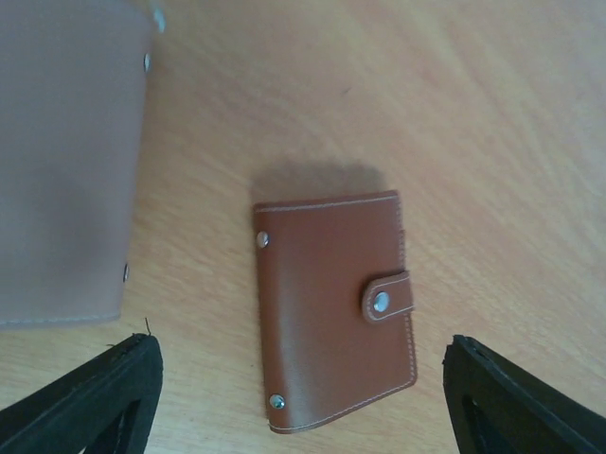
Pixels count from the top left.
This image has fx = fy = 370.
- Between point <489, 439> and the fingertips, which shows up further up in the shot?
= The fingertips
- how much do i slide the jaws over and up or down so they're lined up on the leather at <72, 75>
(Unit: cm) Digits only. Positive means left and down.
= (+7.2, -6.4)
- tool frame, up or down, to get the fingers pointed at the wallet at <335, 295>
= down
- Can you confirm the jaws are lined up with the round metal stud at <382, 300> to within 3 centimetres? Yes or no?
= No
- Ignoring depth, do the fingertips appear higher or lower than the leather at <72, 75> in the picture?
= Lower
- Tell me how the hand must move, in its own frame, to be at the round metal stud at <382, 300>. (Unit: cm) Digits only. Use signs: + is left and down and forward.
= (-3.8, +3.9, +7.4)
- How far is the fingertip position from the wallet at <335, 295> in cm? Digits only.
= 7.7
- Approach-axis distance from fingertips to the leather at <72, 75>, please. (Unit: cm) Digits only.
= 5.0
